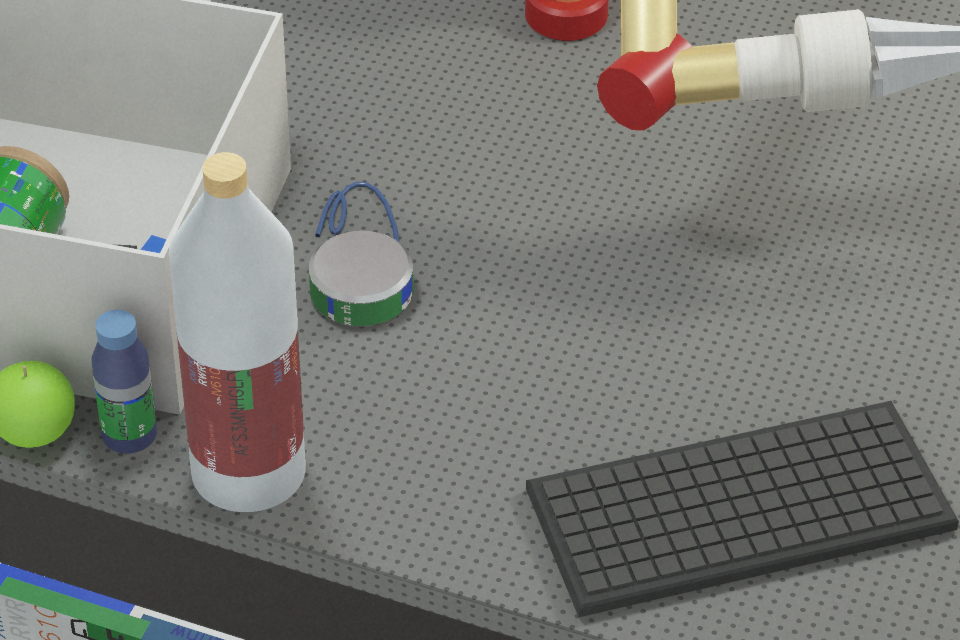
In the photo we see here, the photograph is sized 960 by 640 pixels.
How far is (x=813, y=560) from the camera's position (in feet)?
6.34

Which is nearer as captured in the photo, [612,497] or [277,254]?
[277,254]

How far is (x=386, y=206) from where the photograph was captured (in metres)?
2.21

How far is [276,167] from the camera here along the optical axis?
2.19 m

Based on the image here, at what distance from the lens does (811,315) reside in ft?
6.96

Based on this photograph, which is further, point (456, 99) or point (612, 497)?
point (456, 99)

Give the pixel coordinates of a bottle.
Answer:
(238,344)

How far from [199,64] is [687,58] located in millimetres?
417

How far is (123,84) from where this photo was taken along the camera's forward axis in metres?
2.22

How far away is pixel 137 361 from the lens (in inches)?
76.80

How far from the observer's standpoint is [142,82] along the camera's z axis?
2210 millimetres

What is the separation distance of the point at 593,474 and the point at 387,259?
27.1 cm

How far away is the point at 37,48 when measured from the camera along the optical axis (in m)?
2.21

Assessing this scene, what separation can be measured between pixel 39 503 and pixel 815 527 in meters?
1.50

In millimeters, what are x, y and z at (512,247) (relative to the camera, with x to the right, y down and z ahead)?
(27, -61, 2177)

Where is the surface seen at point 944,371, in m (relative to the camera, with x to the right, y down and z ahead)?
(0.373, 0.041, 2.079)

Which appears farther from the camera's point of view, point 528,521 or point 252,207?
point 528,521

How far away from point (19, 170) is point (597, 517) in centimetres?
55.8
